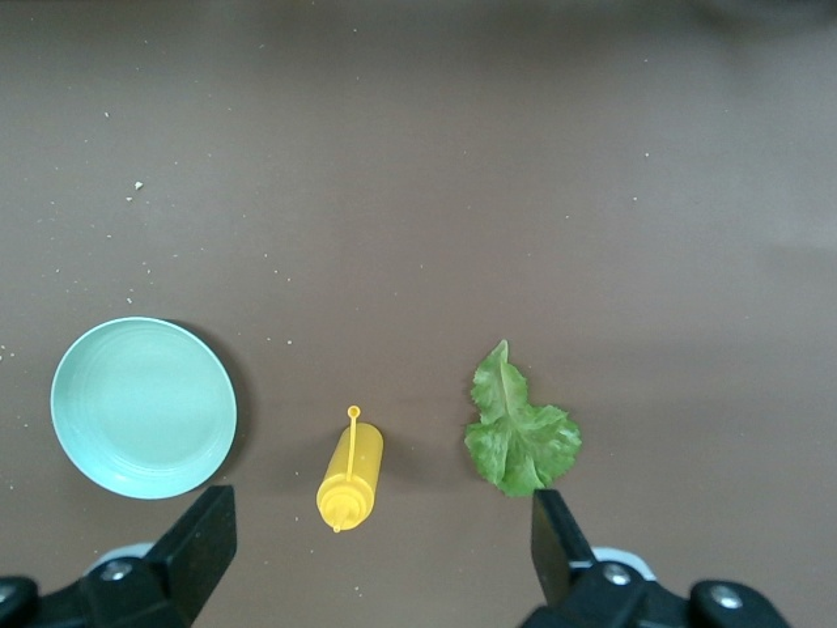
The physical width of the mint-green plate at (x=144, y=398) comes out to 19.6 cm.
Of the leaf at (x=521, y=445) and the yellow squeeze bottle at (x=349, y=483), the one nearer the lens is the yellow squeeze bottle.
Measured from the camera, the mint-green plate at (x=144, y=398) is 54.9 cm away.
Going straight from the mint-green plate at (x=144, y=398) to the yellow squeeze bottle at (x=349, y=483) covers 28.4 cm.
